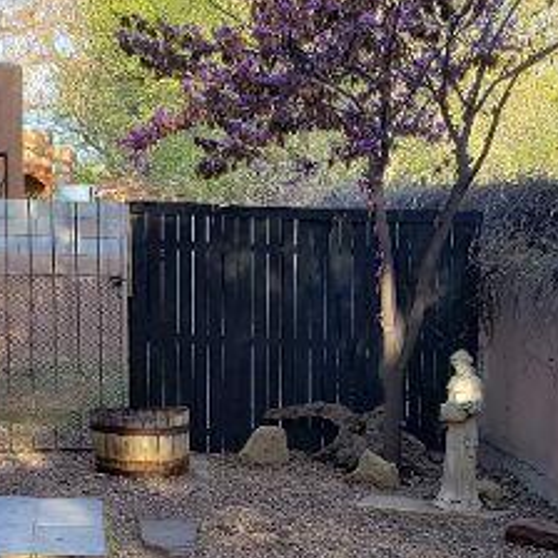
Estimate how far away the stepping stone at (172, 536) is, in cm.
853.1
